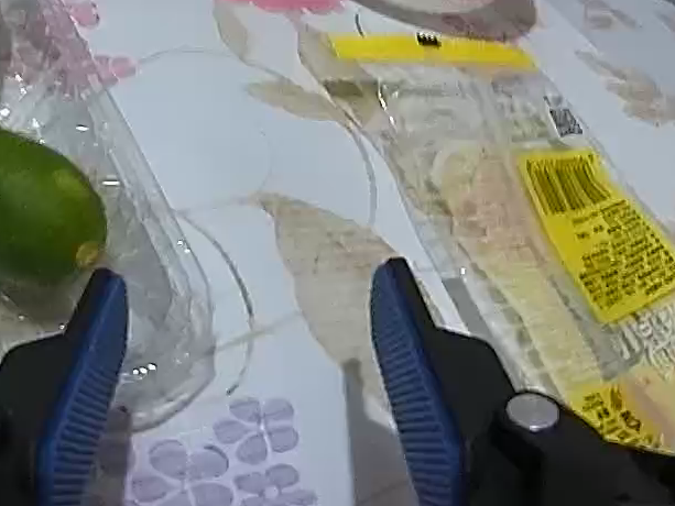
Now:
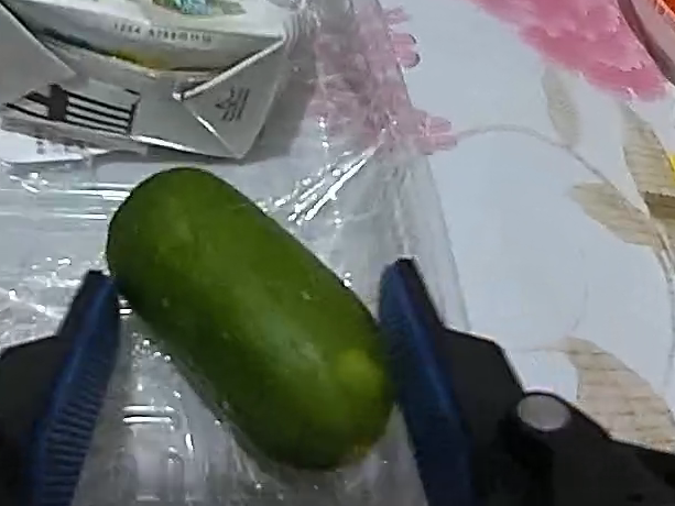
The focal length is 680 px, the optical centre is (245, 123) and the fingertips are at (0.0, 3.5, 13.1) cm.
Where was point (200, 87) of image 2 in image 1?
out of view
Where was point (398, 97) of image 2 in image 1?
[79, 49]
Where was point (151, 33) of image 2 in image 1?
out of view
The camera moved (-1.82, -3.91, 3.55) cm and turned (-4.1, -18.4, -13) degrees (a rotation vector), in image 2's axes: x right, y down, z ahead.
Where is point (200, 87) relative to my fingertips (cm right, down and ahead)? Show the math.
Match in image 1: out of view, so can't triangulate
Depth ≈ 14.9 cm
Right of the camera = (x − centre x) × depth / focal length = (200 − 245) × 14.9 / 680 = -1.0 cm
Down from the camera = (y − centre y) × depth / focal length = (87 − 123) × 14.9 / 680 = -0.8 cm
Offset = (right, down, depth) − fingertips = (-1.0, -0.8, 14.9) − (0.0, 3.5, 13.1) = (-1.0, -4.3, 1.8) cm
Between the fingers? no
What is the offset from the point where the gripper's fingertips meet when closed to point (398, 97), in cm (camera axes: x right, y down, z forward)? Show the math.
Match in image 1: (79, 49)
Lens distortion: small
With the camera's turn undone = (79, 49) rotated by (4.1, 18.4, 13) degrees = (324, -9)
Disparity in y = -9 − 97 = -106 px
Pixels from centre = -9 − 123 = -132 px
Depth = (focal length × move down − pixels from centre × move ahead) / disparity = (680 × (-3.91) − (-132) × 3.55) / (-106) = (-2658.8 − (-468.6)) / (-106) = -2190.2 / (-106) = 20.7 cm
Right of the camera = (x − centre x) × depth / focal length = (398 − 245) × 20.7 / 680 = 4.7 cm
Down from the camera = (y − centre y) × depth / focal length = (97 − 123) × 20.7 / 680 = -0.8 cm
Offset = (right, down, depth) − fingertips = (4.7, -0.8, 20.7) − (0.0, 3.5, 13.1) = (4.7, -4.3, 7.6) cm
Between the fingers? no
